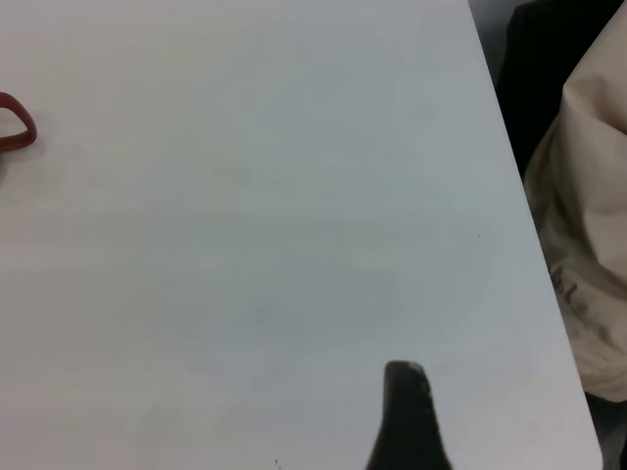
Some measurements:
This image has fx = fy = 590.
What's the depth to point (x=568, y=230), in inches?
28
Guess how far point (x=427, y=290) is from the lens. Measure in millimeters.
525
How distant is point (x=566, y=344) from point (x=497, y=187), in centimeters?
16
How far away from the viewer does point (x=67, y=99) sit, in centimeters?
58
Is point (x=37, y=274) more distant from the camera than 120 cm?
no
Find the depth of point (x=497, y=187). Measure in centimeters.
59
